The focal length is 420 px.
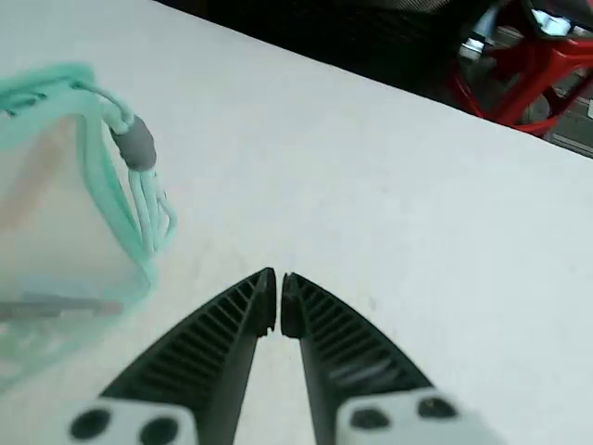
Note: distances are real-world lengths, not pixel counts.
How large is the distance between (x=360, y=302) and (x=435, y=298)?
2.61 inches

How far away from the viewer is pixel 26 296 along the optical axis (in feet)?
1.005

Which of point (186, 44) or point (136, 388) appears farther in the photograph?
point (186, 44)

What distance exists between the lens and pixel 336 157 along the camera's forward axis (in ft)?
1.300

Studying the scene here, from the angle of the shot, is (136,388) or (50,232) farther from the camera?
(50,232)

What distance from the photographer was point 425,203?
1.291ft

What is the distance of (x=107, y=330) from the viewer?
307mm

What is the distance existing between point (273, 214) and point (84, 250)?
0.496 ft

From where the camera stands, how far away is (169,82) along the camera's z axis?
39.6cm

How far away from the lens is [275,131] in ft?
1.296

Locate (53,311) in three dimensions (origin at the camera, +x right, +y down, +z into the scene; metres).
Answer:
(-0.184, 0.064, 0.305)

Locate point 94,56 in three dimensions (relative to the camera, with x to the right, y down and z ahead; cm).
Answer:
(-19.8, -15.6, 39.3)

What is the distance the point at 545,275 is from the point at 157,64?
1.358ft

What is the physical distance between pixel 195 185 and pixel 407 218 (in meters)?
0.192

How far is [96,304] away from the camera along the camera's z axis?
312mm

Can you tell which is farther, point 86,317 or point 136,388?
point 86,317

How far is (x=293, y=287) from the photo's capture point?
0.415 feet
